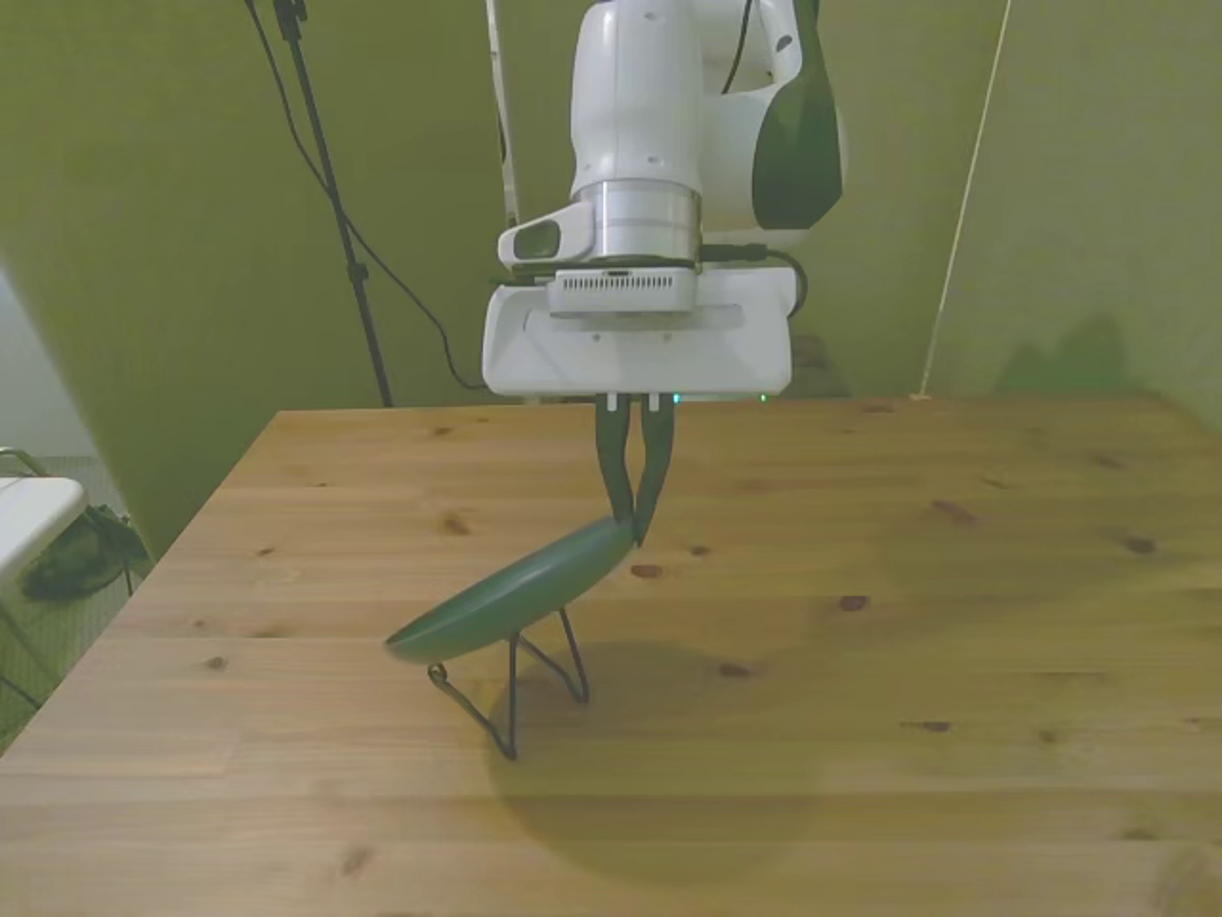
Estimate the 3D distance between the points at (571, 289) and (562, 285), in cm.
0.7
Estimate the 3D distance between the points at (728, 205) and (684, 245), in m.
0.096
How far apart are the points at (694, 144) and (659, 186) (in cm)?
4.7
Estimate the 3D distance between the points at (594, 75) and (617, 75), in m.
0.016
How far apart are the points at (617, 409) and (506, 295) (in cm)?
10.3
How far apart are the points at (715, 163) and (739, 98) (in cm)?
4.8
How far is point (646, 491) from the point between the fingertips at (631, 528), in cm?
2.9
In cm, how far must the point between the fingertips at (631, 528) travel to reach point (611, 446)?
5.6
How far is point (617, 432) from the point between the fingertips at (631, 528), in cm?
6.4
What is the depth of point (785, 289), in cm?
46.7
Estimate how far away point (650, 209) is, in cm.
44.4
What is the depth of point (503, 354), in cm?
48.4
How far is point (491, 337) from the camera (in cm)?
48.3
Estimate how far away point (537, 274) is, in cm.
47.1
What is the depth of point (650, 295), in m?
0.470
